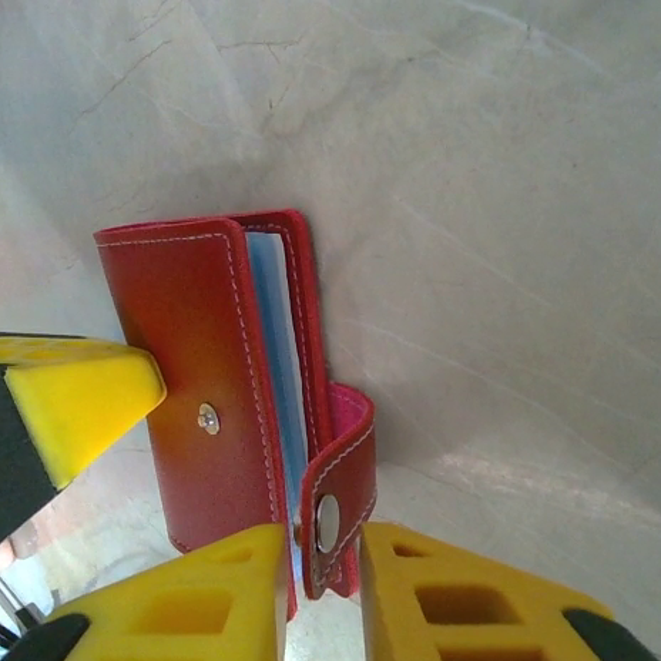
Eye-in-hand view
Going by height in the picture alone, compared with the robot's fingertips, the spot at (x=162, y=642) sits lower.
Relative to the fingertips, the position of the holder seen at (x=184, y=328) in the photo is higher.
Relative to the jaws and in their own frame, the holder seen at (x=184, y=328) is 3.4 cm to the left, 1.3 cm up and 6.2 cm forward.
